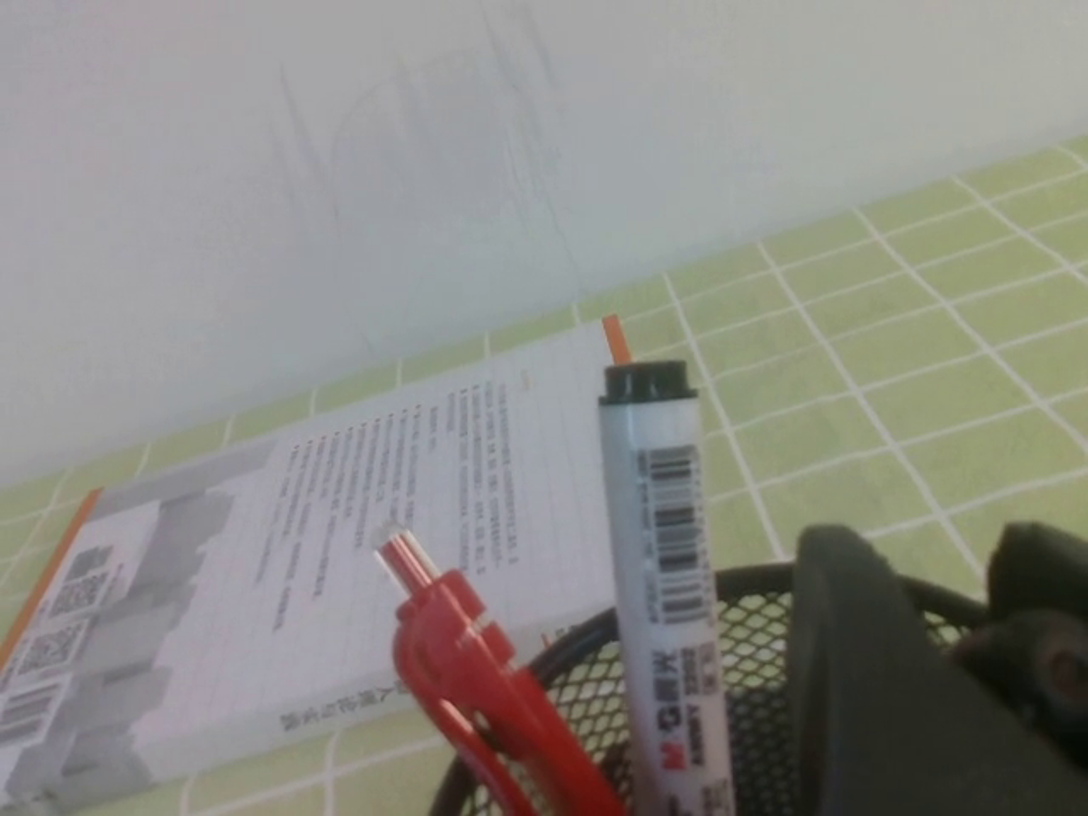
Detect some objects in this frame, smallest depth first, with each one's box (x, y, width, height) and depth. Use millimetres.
1. red pen: [377, 529, 247, 287]; 151 mm
2. white marker: [600, 360, 134, 456]; 151 mm
3. white book: [0, 320, 626, 493]; 371 mm

